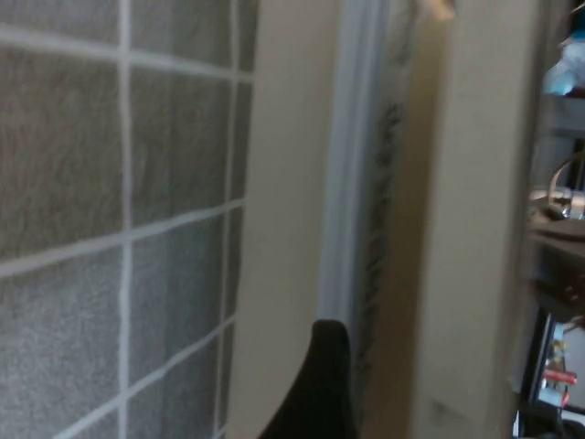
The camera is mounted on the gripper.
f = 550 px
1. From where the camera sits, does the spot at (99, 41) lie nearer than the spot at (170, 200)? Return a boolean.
true
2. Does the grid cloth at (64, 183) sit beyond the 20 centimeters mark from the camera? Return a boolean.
false
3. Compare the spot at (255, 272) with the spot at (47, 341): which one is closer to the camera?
spot at (47, 341)
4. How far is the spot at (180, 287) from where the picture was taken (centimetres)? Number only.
15.6
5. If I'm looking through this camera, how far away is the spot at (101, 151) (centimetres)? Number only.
12.1
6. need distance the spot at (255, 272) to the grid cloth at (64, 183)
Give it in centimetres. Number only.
8.8
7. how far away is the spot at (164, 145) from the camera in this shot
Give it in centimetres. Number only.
14.1
